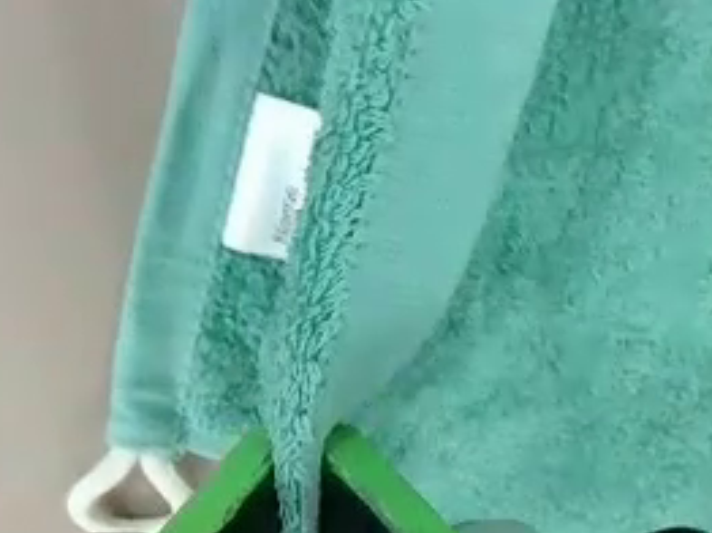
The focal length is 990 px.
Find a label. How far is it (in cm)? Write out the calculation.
Location: (275, 175)
Opposite edges: (254, 253), (290, 102)
Span in pixels = sqrt((290 - 254)^2 + (253 - 102)^2) = 155 px
True span ≈ 3.0 cm
Depth = focal length * true span / span in pixels = 990 * 3.0 / 155 = 19.2 cm
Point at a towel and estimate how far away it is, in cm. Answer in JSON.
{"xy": [661, 80], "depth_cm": 17.5}
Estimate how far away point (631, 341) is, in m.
0.19
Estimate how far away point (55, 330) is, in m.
0.21
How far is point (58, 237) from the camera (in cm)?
20.3
